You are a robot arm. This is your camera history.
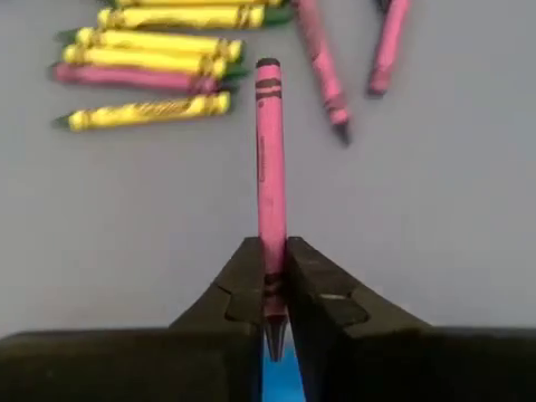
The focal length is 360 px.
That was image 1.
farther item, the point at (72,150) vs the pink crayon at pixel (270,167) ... point at (72,150)
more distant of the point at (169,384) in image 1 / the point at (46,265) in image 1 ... point at (46,265) in image 1
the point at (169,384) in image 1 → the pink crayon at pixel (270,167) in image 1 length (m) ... 0.077
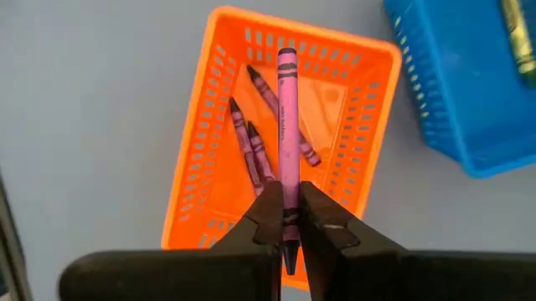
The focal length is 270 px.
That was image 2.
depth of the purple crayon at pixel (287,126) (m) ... 0.106
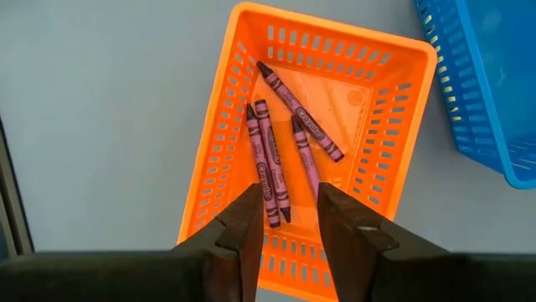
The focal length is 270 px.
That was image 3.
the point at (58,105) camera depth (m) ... 0.218
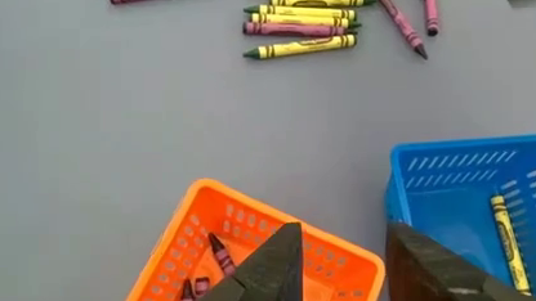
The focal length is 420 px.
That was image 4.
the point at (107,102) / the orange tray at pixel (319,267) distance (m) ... 0.186
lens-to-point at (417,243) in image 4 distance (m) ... 0.087
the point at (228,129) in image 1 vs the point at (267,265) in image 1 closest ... point at (267,265) in image 1
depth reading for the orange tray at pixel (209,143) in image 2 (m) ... 0.191
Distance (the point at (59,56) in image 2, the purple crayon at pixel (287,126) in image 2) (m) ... 0.217
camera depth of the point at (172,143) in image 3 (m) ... 0.212
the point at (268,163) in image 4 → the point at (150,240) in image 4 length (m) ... 0.092
